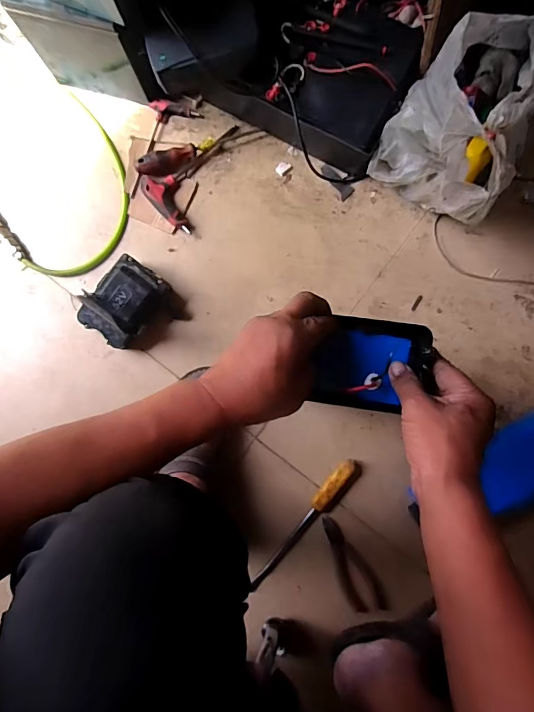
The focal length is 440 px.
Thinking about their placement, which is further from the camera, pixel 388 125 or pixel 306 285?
pixel 306 285

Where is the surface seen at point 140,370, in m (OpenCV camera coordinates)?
(-0.216, 0.024, 0.752)

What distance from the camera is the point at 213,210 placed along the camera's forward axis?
0.771 meters

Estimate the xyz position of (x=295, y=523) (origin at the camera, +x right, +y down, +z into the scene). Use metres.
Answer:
(0.046, 0.269, 0.710)

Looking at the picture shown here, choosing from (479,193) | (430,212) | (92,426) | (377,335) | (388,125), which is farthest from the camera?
(430,212)

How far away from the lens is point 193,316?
29.75 inches

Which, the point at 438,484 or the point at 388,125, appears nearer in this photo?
the point at 438,484

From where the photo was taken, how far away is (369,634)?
66.0 centimetres

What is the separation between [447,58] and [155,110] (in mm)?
497

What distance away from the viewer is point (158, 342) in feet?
2.463

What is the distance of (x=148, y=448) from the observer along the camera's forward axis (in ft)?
1.119

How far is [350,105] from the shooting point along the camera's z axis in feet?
2.319

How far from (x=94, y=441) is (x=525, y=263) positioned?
0.733 m

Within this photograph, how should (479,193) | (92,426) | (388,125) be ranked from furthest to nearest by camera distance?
(388,125) → (479,193) → (92,426)

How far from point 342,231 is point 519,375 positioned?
0.379 metres

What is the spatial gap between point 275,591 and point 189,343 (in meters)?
0.425

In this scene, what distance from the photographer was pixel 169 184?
2.502 ft

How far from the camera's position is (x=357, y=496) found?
717 millimetres

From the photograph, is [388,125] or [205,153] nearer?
[388,125]

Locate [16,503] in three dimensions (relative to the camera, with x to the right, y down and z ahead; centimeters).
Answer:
(-16.6, 9.8, 29.3)

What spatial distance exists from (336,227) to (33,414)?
0.608 metres

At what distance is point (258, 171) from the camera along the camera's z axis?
2.560 ft

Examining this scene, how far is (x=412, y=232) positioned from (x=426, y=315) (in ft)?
0.470
